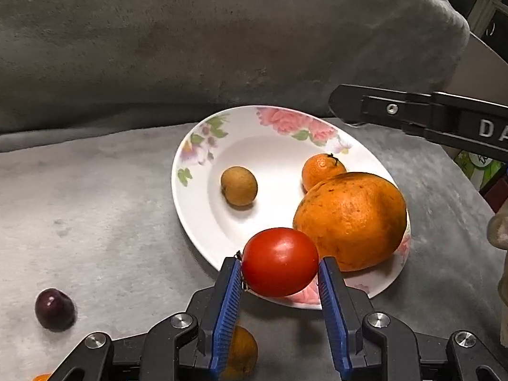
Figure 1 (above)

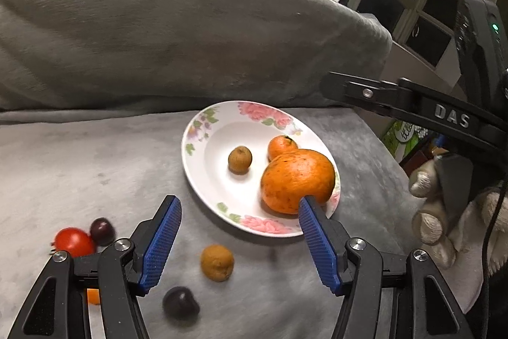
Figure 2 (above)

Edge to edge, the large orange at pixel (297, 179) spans seven centimetres.
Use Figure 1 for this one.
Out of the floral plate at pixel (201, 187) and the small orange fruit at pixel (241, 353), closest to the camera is the small orange fruit.
